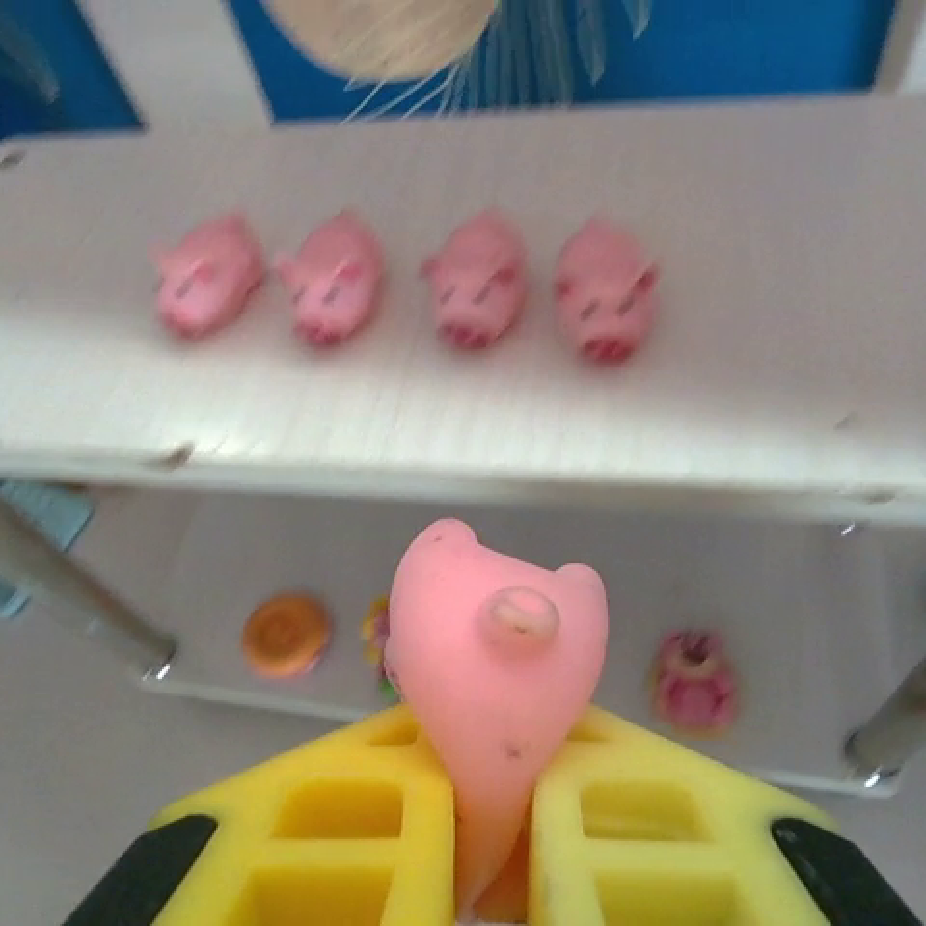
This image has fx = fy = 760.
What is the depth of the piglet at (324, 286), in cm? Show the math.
Actual span ≈ 3.8 cm
Endpoints: (293, 308), (380, 250)
Apparent span = √((380 − 293)² + (308 − 250)²) = 105 px
Distance = focal length × actual span / apparent span = 760 × 3.8 / 105 = 27.5 cm
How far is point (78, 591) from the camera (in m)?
0.439
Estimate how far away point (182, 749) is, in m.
0.554
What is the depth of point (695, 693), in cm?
42.8
